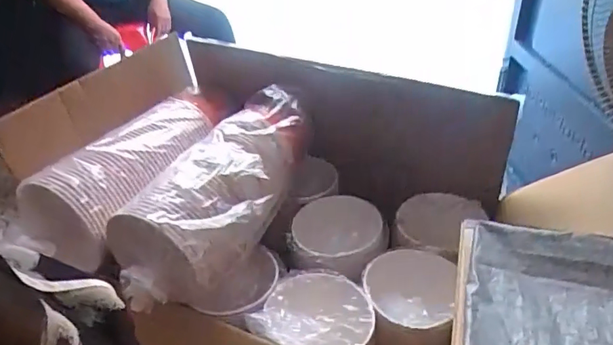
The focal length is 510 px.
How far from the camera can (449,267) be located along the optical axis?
83.1 cm

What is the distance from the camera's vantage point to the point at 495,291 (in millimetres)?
537

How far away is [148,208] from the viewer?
69.6 centimetres

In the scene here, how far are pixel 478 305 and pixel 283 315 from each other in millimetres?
323

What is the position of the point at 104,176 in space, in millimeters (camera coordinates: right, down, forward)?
(-302, 5, 765)

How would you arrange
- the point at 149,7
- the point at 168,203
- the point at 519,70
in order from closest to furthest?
the point at 168,203
the point at 149,7
the point at 519,70

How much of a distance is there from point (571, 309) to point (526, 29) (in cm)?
210.9

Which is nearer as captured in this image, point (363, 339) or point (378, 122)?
point (363, 339)

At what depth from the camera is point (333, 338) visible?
736 mm

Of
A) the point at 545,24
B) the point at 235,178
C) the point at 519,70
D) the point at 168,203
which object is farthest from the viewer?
the point at 545,24

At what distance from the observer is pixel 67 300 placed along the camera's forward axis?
12.09 inches

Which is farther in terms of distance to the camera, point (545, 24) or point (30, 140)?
point (545, 24)

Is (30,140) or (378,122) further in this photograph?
(378,122)

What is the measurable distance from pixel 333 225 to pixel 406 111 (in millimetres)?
273

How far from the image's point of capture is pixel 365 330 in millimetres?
737

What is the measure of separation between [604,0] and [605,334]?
0.560m

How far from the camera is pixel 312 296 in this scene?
797 mm

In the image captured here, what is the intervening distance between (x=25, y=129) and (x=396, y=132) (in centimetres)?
70.1

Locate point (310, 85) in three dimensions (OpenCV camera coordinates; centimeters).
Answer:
(0.8, -16.8, 98.9)

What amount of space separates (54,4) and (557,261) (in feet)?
4.840

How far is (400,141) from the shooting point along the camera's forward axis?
1.119 metres

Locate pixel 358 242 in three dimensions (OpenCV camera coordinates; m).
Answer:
(0.093, 0.124, 0.907)

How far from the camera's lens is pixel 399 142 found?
1121mm
